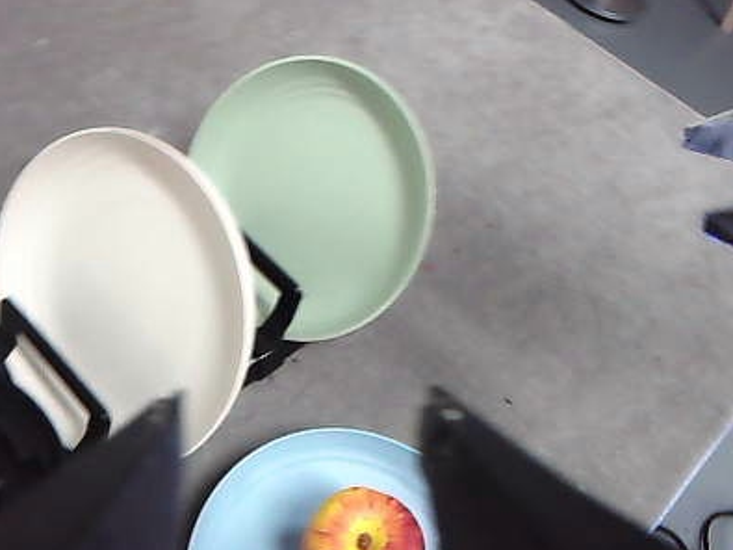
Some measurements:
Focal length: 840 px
Operator: Give me the range from the camera to the spot at <539, 147>. [centimetres]
Robot: 87.4 centimetres
Operator: Depth estimate for the spot at <591, 376>, please. [centimetres]
Robot: 69.6 centimetres
Operator: Is the spot at <147, 209> more in the foreground than the spot at <205, 58>?
Robot: yes
